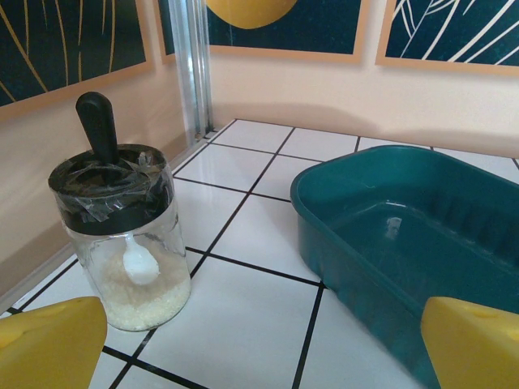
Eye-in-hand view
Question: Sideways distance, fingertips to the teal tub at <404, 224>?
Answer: Estimate: 13.2 cm to the right.

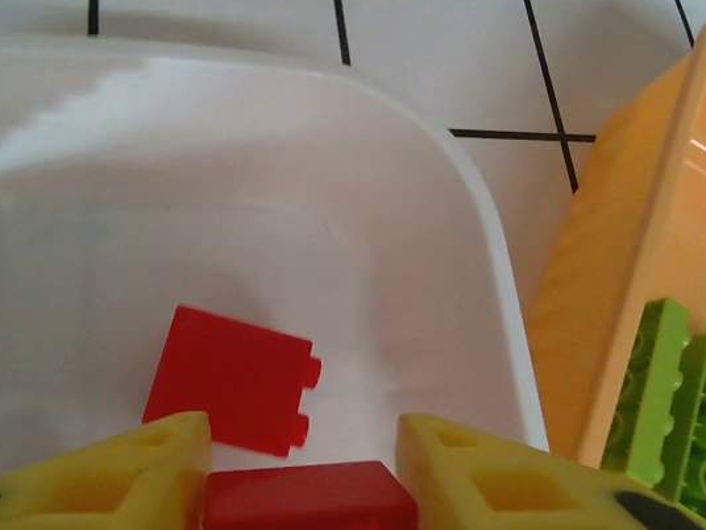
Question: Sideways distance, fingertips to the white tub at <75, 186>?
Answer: Estimate: 7.1 cm to the left.

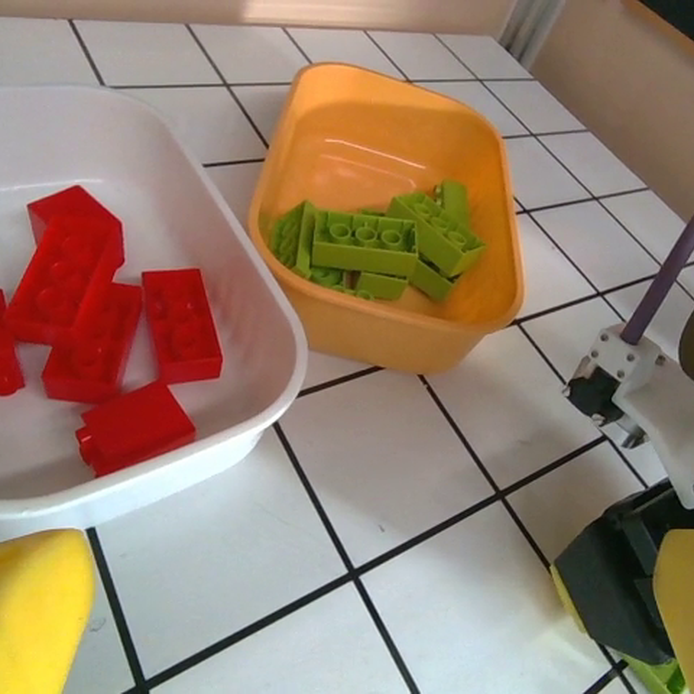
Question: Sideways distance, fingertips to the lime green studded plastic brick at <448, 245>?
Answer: Estimate: 5.0 cm to the right.

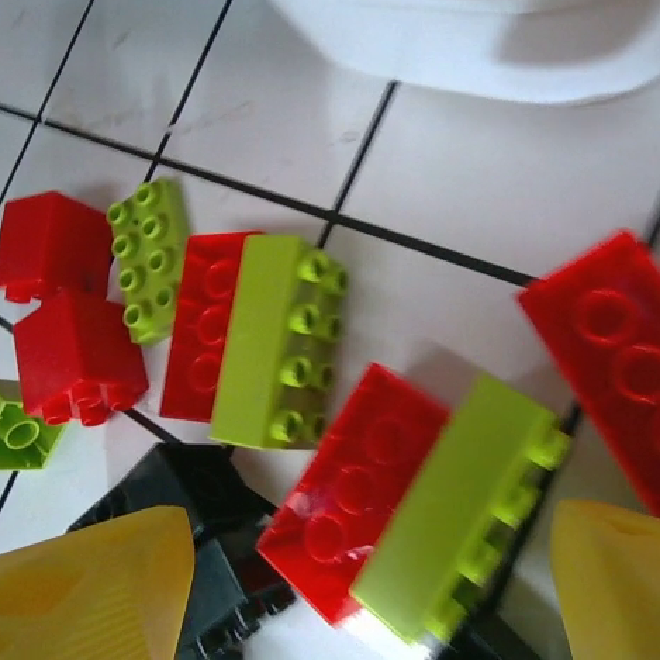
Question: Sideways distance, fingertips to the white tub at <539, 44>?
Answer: Estimate: 4.3 cm to the right.

